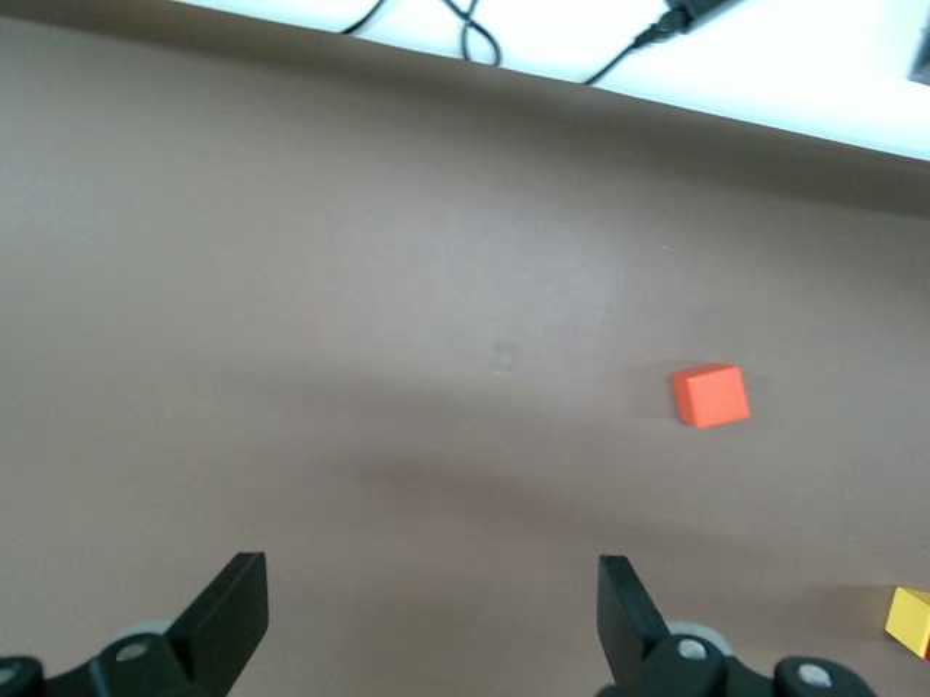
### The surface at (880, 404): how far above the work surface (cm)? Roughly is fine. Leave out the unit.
0

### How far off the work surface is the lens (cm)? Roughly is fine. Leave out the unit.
57

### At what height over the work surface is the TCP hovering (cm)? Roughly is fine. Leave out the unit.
41

